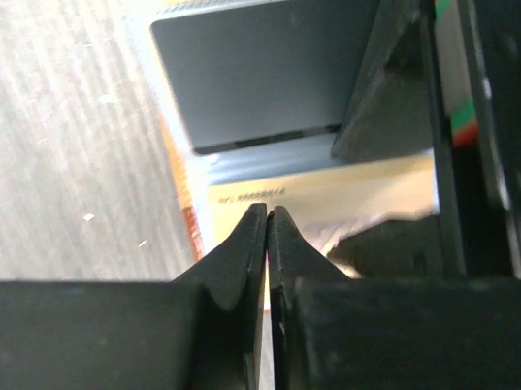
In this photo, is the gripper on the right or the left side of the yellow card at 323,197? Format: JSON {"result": "left"}
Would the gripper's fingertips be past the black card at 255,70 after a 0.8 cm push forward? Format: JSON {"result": false}
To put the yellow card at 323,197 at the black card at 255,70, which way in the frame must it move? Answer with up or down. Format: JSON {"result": "up"}
